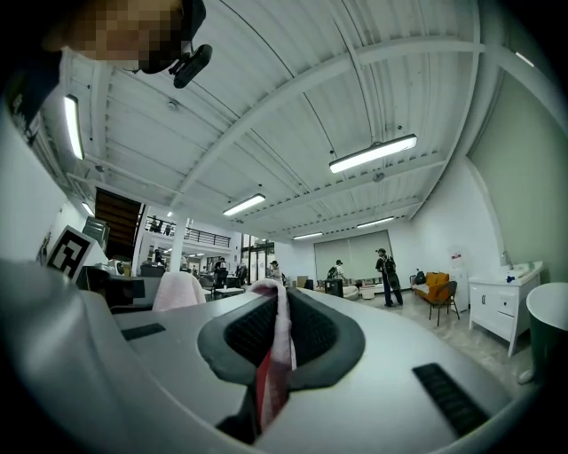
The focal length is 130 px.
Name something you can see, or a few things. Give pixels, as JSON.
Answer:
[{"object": "cloth", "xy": [274, 363]}]

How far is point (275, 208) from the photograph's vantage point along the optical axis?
11.061ft

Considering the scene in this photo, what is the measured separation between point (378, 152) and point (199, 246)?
5.447m

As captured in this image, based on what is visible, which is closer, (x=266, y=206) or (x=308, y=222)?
(x=266, y=206)

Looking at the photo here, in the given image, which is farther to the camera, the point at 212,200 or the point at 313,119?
the point at 212,200

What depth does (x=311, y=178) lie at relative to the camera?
2.458 meters

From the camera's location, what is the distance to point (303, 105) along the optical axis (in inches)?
47.33

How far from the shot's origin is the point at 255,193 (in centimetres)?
288.6

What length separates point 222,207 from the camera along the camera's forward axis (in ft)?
11.336

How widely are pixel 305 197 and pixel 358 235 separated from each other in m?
3.356

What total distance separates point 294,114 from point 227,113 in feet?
2.533

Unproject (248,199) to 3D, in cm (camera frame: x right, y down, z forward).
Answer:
(-68.2, -42.0, 246.9)

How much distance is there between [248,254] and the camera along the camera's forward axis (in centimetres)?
496.5

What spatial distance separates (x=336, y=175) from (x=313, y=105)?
1367 mm

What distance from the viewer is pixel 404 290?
3658 millimetres

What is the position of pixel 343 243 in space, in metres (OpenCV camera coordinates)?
(2.426, 0.879, 5.270)

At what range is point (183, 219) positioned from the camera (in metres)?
3.089

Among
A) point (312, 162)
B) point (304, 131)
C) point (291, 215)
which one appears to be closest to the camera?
point (304, 131)
